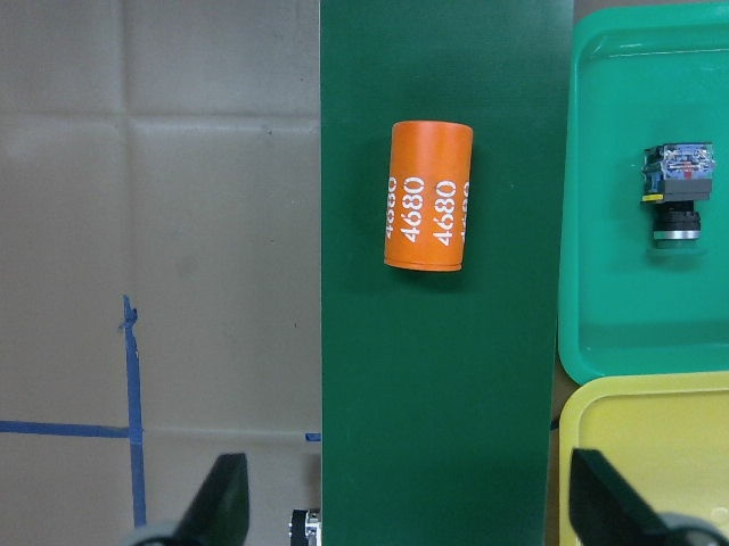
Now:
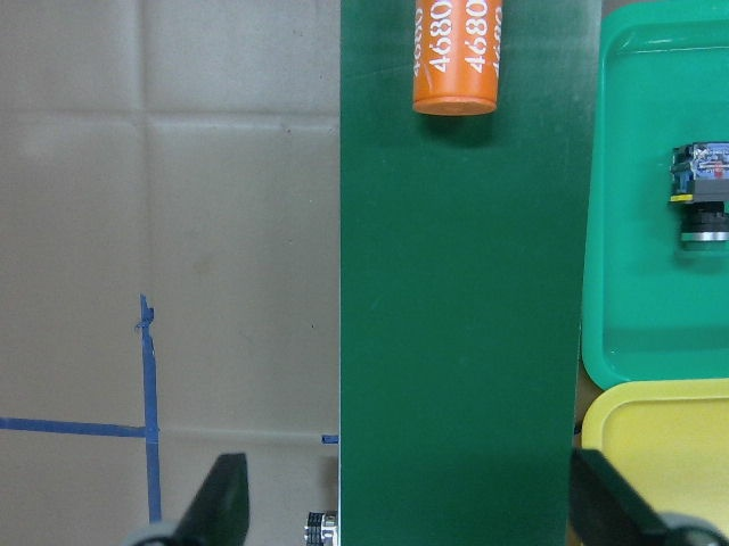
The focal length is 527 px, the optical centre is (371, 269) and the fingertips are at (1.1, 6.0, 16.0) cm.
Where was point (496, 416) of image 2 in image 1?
[475, 416]
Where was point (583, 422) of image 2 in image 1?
[560, 417]
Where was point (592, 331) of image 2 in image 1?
[568, 327]
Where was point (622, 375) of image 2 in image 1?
[598, 370]
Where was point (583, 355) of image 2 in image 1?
[559, 351]
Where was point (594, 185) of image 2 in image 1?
[567, 186]
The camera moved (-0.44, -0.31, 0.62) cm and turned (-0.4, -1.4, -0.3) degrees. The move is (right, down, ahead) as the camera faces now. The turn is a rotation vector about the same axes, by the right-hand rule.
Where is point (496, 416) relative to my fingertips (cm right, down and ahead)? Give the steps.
Match in image 1: (475, 416)
Lens distortion: small, but the shift is too small to rely on once the turn is undone
Depth by eye ~ 33.0 cm
Right of the camera = (x - centre x) * depth / focal length = (496 - 371) * 33.0 / 527 = 7.8 cm
Down from the camera = (y - centre y) * depth / focal length = (416 - 269) * 33.0 / 527 = 9.2 cm
Offset = (right, down, depth) - fingertips = (7.8, 9.2, 33.0) - (1.1, 6.0, 16.0) = (6.7, 3.2, 17.0) cm
Between the fingers? no
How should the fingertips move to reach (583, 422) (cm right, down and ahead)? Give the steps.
Match in image 1: (560, 417)
Lens distortion: small
Corrected for the turn = (560, 417) rotated by (0.4, 1.4, 0.3) degrees = (574, 415)
Parallax in x = 574 - 583 = -9 px, too small to triangulate
Depth by eye ~ 37.1 cm
Right of the camera = (x - centre x) * depth / focal length = (583 - 371) * 37.1 / 527 = 14.9 cm
Down from the camera = (y - centre y) * depth / focal length = (422 - 269) * 37.1 / 527 = 10.8 cm
Offset = (right, down, depth) - fingertips = (14.9, 10.8, 37.1) - (1.1, 6.0, 16.0) = (13.8, 4.8, 21.1) cm
Between the fingers? no
